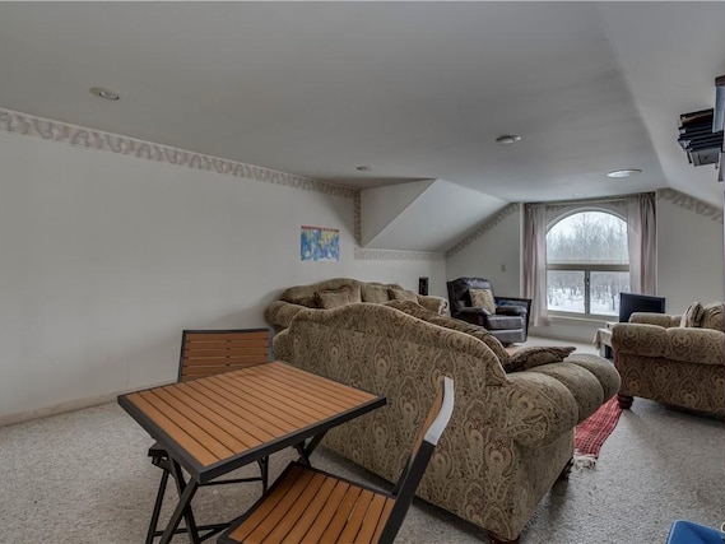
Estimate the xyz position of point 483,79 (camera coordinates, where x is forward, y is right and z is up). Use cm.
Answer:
(224, 73, 116)

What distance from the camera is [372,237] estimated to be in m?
5.67

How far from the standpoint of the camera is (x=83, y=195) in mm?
3152

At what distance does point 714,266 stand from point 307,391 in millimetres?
5814

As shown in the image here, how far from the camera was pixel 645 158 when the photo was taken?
3.74 metres

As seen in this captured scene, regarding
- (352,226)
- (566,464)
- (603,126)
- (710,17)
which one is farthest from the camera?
(352,226)

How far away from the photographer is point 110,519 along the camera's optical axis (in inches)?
69.3

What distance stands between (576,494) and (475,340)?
1170 mm

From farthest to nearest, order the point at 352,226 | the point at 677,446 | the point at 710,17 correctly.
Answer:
the point at 352,226
the point at 677,446
the point at 710,17

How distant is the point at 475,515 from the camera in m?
1.59

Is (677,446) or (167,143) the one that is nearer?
(677,446)

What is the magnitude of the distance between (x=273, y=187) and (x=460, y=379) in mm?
3659

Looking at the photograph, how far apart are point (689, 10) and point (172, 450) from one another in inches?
88.3

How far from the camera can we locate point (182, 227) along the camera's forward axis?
3.76 meters

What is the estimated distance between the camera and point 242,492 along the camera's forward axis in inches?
77.8

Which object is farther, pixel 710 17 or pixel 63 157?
pixel 63 157

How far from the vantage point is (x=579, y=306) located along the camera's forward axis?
6181 millimetres

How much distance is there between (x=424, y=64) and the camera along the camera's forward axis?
207 cm

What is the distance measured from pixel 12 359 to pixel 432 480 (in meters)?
3.18

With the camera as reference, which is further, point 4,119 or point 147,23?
point 4,119

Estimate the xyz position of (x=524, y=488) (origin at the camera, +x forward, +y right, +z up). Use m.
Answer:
(1.56, 0.68, -0.91)

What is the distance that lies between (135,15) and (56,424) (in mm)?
2864

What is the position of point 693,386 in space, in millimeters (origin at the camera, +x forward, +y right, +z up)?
(2792, 2500, -864)
